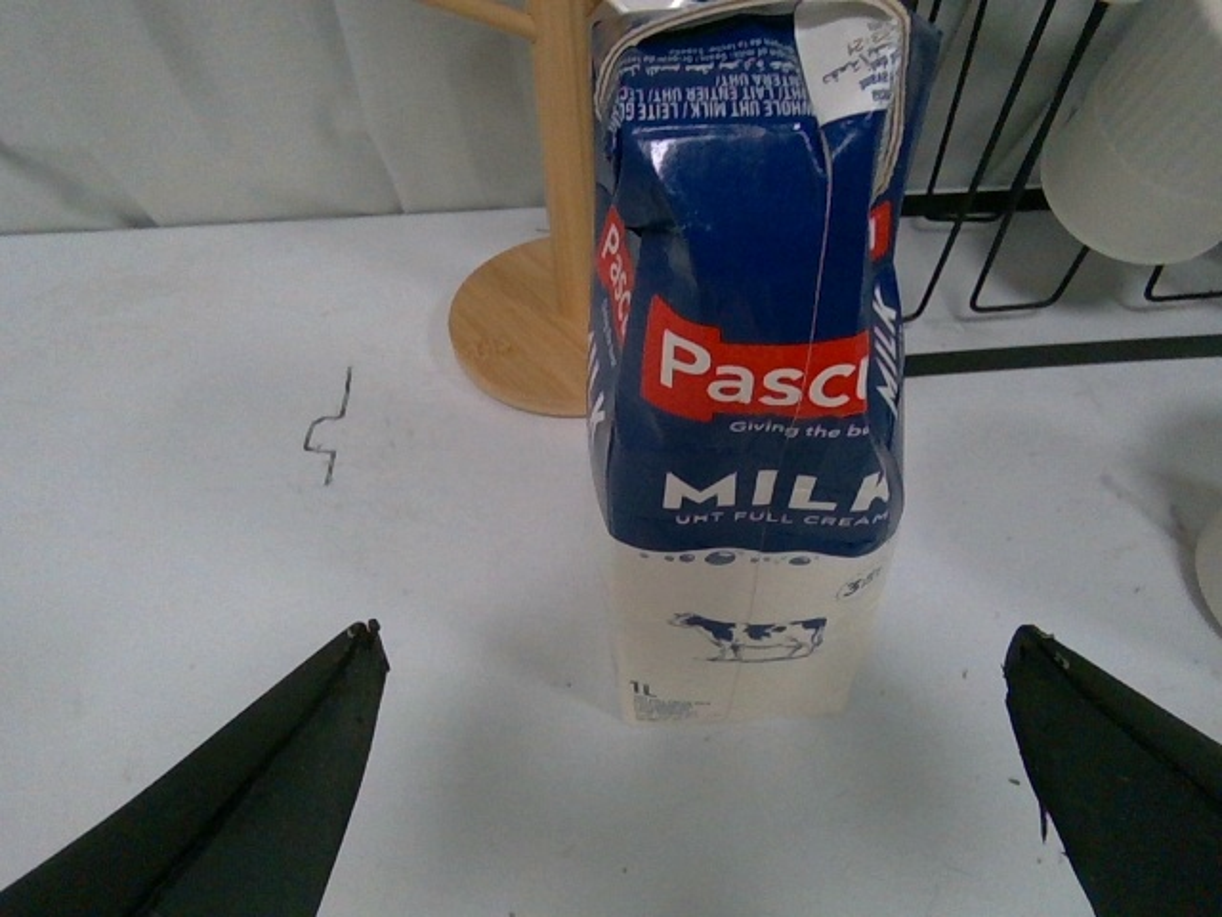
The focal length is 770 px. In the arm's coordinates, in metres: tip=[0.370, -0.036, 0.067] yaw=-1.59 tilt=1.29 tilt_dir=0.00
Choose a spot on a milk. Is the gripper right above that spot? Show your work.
Milk: pixel (755, 365)
Spot straight below the gripper: below the image
Gap right in the image ≈ 0.011 m
Gap up in the image ≈ 0.030 m
Image right, in the arm's axes = (cos(yaw), sin(yaw)) = (cos(-1.59), sin(-1.59)) = (-0.019, -1.000)
Image up, in the arm's axes = (-sin(yaw), cos(yaw)) = (1.000, -0.019)
Move = gap right × image right + gap up × image up = 0.011 × (-0.019, -1.000) + 0.030 × (1.000, -0.019) = (0.030, -0.012) m
Target = tip + move = (0.370, -0.036) + (0.030, -0.012) = (0.400, -0.048) m
Length of the move = √(0.030² + (-0.012)²) = 0.032 m
Lined up (within 0.02 m)? 0.032 ≥ 0.02, so no
